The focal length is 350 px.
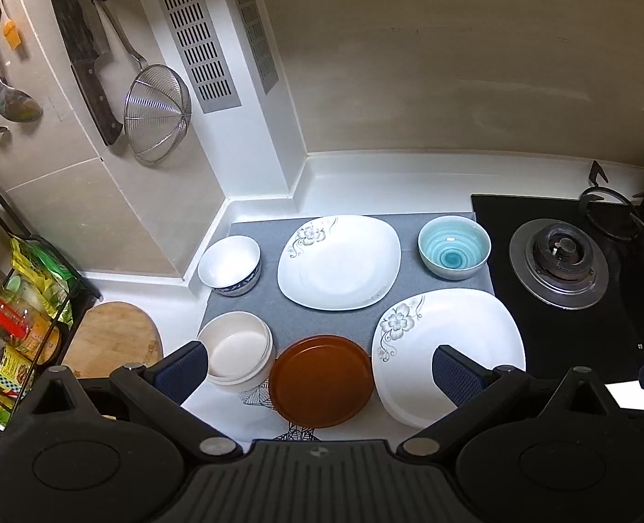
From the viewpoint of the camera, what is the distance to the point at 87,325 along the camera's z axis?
62.8 centimetres

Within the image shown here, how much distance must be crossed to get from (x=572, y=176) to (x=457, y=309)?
18.93 inches

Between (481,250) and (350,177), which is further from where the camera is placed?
(350,177)

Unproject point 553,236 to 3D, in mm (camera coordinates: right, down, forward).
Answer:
(406, -45, 513)

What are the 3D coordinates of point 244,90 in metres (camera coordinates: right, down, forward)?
(-0.131, -0.290, 0.529)

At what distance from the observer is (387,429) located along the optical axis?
0.42 meters

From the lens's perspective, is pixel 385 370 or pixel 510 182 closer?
pixel 385 370

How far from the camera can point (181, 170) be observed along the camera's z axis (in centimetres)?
57.8

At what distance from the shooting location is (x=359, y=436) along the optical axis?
0.42m

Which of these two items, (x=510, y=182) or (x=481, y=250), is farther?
(x=510, y=182)

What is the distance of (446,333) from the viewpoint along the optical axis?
481 mm

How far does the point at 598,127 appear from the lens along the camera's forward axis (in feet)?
1.75

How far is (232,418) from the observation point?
0.46 m

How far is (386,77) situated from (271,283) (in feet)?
1.48

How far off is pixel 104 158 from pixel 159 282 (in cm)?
28.2

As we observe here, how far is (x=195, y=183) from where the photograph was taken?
2.044 ft

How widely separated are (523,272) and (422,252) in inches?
7.29

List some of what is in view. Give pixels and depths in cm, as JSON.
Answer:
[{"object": "teal bowl", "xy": [453, 249], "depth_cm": 57.5}, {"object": "brown plate", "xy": [322, 379], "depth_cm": 47.7}, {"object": "strainer", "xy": [155, 109], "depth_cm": 43.2}, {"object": "blue-rimmed white bowl", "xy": [228, 264], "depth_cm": 59.5}, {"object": "burner", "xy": [557, 263], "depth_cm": 47.6}, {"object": "wooden board", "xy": [110, 338], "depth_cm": 59.5}]
